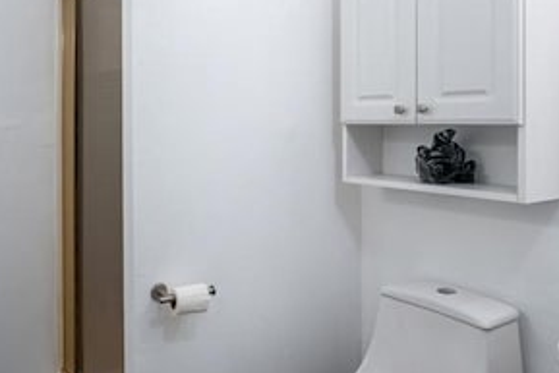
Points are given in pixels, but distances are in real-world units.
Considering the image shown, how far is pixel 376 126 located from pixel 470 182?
43 cm

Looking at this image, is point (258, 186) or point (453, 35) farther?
point (258, 186)

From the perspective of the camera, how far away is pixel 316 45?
1.89 meters

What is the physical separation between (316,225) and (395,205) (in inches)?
11.0

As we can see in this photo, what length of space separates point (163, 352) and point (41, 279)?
1058 mm

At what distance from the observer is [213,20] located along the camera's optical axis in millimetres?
1644

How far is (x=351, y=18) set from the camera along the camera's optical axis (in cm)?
175

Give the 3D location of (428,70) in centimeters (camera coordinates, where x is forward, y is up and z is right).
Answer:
(159, 33, 41)

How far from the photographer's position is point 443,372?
164 centimetres

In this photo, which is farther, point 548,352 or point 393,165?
point 393,165

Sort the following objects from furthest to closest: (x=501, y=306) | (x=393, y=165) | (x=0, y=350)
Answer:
(x=0, y=350), (x=393, y=165), (x=501, y=306)

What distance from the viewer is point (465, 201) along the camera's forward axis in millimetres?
1781

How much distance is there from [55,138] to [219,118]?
1073 millimetres

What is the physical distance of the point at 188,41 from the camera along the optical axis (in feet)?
5.25

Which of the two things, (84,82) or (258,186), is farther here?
(84,82)

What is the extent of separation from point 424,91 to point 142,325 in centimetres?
105

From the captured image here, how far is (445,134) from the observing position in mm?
1709

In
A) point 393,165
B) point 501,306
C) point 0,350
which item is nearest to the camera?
point 501,306

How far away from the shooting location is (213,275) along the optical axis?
1736 mm

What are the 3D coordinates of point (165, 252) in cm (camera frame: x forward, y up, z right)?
(163, -19, -34)

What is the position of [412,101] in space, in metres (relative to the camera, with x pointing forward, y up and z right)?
(1.64, 0.25, 0.37)

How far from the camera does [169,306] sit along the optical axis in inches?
64.1

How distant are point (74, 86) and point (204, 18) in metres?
0.91
